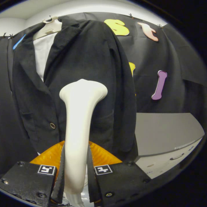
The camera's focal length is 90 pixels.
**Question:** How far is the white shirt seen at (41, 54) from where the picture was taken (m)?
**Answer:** 0.202 m

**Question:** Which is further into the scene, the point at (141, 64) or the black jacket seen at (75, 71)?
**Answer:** The point at (141, 64)

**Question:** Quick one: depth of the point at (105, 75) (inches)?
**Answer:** 8.8 in

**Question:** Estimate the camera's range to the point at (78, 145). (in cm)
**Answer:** 10.4 cm

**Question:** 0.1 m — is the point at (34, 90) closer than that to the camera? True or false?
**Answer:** False

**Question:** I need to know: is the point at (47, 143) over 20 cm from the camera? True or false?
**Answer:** True

